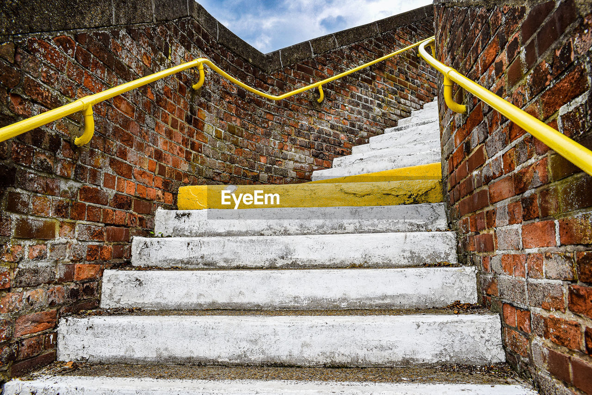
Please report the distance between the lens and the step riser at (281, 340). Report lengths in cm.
About 131.2cm.
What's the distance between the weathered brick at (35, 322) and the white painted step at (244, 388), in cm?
It comes to 76.7cm.
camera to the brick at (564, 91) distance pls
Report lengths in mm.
The brick at (564, 91) sits about 948mm away.
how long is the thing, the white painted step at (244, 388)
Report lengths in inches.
It comes to about 61.6in.
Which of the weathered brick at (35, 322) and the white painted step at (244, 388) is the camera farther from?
It would be the weathered brick.
